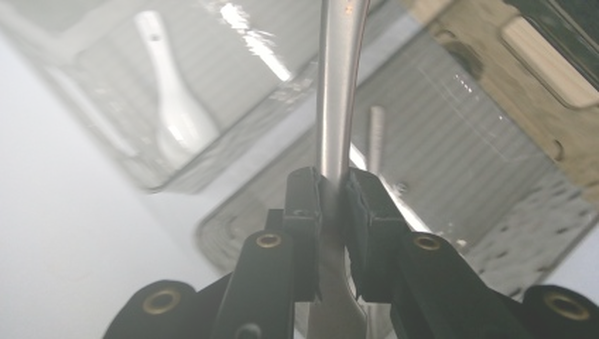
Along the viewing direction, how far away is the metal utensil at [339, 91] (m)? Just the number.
0.08
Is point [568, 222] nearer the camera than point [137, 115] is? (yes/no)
Yes.
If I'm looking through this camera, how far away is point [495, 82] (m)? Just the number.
0.26
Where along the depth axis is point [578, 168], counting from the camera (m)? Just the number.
0.23
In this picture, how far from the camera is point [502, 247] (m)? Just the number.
0.22
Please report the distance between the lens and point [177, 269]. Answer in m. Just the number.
0.23
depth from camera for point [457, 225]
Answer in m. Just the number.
0.25
